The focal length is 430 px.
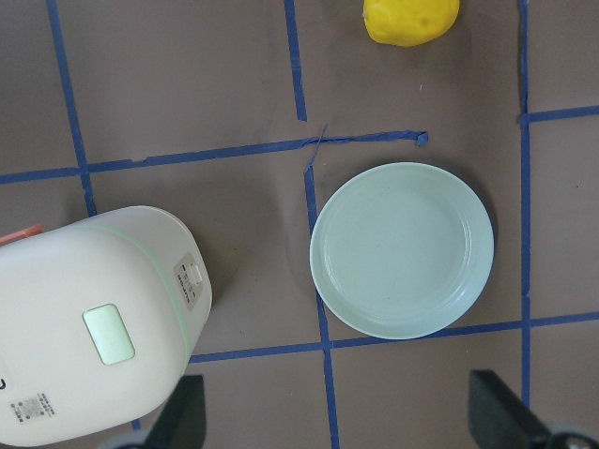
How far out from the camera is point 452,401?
529 mm

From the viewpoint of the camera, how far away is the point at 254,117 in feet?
1.517

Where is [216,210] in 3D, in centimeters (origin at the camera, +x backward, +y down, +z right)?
(-48.3, -1.6, -9.2)

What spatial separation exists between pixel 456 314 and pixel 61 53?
0.509 metres

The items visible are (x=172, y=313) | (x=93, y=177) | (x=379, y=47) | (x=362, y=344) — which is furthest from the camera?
(x=362, y=344)

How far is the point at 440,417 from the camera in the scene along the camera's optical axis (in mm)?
534

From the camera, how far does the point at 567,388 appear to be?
52.4cm

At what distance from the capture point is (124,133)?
468 millimetres

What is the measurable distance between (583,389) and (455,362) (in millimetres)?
164

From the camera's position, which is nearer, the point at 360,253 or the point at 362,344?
the point at 360,253

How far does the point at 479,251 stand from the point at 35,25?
526 millimetres

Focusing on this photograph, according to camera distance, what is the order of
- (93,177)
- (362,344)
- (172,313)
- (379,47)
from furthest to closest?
(362,344) > (93,177) > (379,47) > (172,313)

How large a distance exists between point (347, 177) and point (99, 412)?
31.7 centimetres

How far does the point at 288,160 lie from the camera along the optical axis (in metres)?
0.472

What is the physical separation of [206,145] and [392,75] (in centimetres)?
21.2

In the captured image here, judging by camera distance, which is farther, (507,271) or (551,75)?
(507,271)

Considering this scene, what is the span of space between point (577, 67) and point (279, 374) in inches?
18.68

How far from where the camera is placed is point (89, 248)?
31.5 cm

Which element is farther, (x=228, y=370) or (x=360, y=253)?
(x=228, y=370)

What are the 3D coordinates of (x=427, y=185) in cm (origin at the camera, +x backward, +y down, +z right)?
(-46.0, -4.2, 13.6)

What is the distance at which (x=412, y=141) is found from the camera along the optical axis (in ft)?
1.527

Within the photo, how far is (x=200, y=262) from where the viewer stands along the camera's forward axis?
1.485 ft

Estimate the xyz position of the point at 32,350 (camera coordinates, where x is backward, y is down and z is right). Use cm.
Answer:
(-31.8, 9.2, -19.4)
